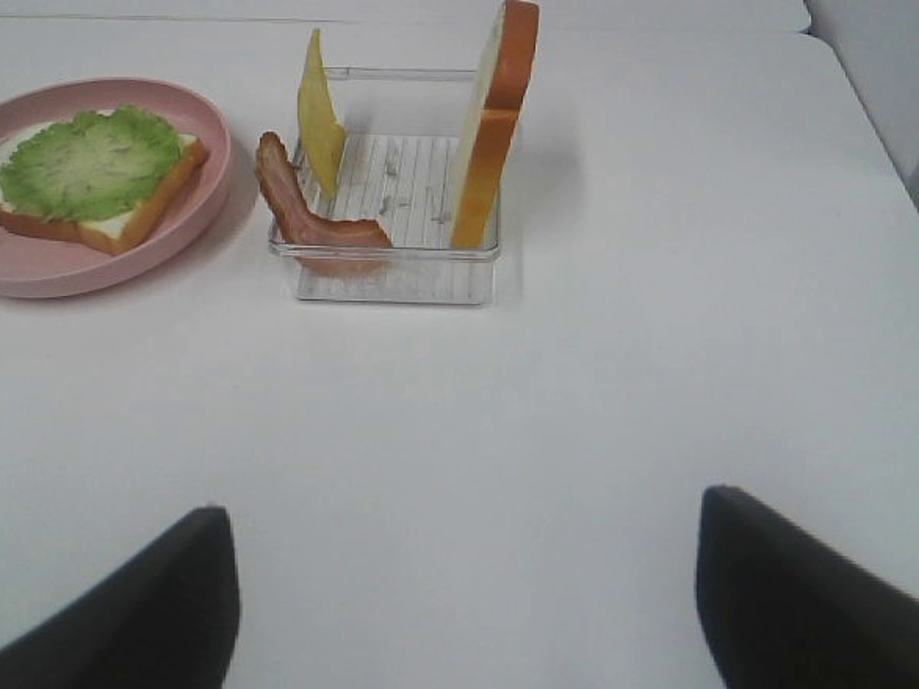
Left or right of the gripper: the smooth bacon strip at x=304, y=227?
left
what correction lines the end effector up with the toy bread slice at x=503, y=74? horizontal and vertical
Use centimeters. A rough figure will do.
3 to the right, then 6 up
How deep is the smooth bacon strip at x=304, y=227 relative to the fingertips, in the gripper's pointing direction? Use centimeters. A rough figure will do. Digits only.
35
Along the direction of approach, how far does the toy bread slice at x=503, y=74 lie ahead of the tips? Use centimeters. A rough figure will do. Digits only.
33
